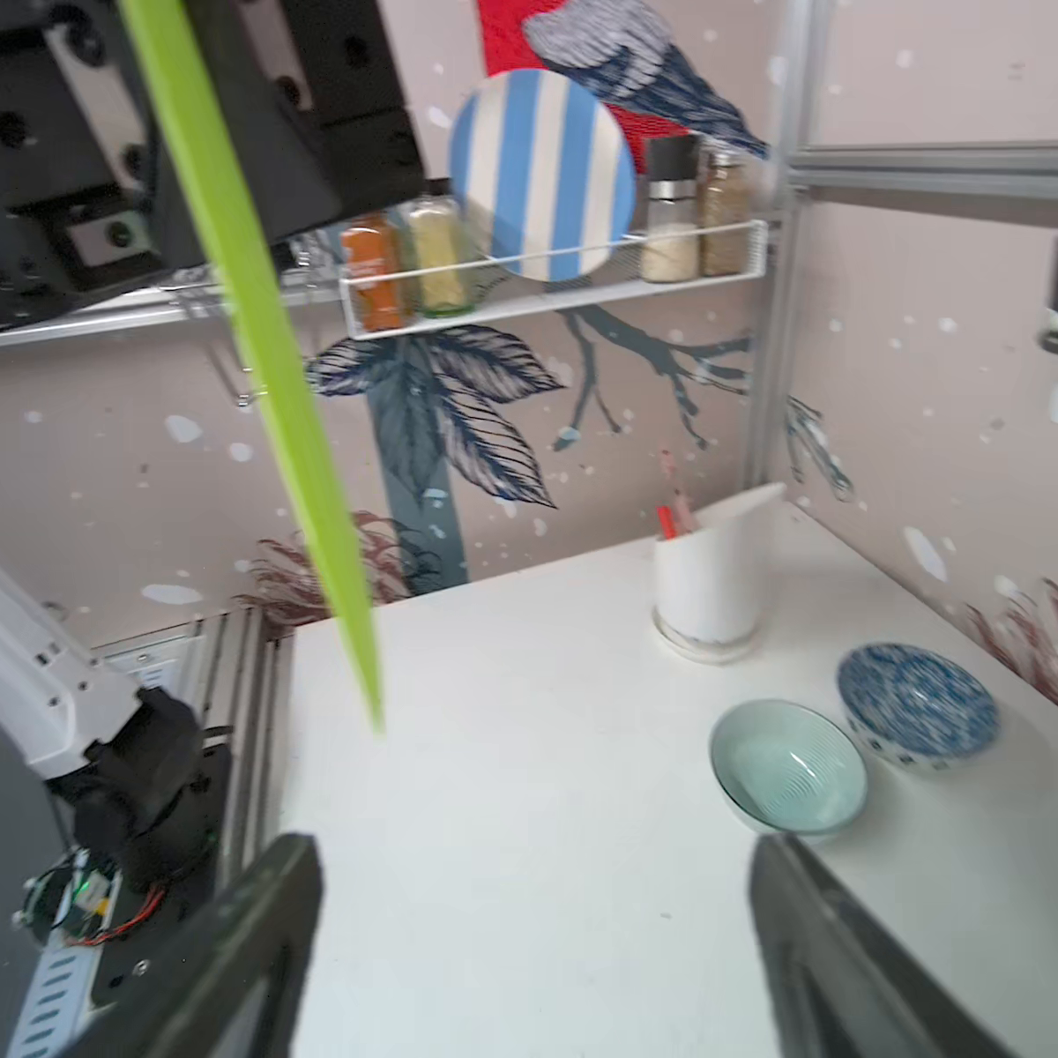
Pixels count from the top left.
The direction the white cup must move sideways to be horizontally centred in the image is left.
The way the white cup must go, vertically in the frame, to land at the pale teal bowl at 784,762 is down.
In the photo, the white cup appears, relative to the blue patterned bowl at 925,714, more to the left.
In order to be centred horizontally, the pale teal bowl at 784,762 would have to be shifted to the left.
